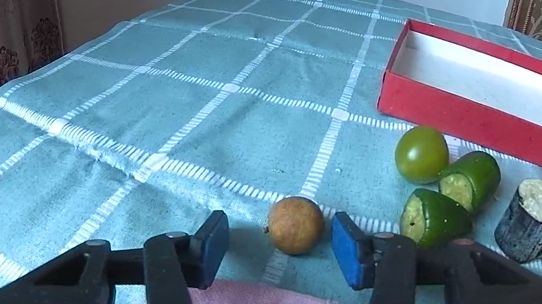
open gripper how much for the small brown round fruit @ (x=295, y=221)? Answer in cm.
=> 2.4
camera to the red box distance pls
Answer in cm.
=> 32.2
